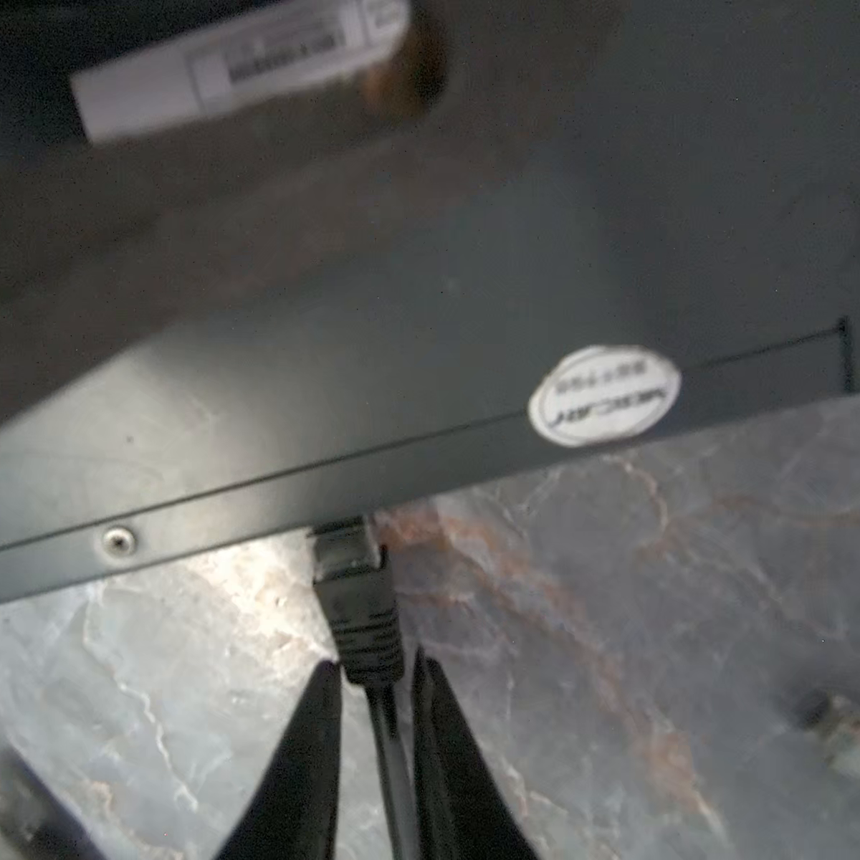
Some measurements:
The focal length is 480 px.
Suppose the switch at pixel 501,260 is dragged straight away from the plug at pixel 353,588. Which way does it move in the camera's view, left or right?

Right

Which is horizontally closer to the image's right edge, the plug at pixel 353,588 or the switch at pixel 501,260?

The switch

